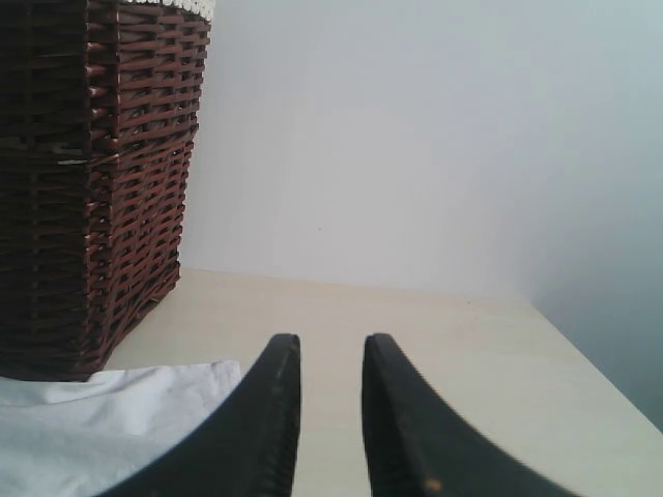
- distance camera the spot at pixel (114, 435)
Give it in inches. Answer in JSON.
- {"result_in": 15.3}
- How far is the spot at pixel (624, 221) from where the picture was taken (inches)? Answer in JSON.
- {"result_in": 26.9}
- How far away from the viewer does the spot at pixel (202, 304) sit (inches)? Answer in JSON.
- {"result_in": 23.2}
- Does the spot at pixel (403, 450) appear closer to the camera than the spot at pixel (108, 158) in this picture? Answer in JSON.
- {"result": true}
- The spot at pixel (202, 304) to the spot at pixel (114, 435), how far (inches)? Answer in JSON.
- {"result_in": 8.3}
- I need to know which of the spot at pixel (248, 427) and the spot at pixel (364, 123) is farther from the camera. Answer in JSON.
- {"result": "spot at pixel (364, 123)"}
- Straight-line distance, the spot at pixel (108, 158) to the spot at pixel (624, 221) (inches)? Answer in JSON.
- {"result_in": 24.9}
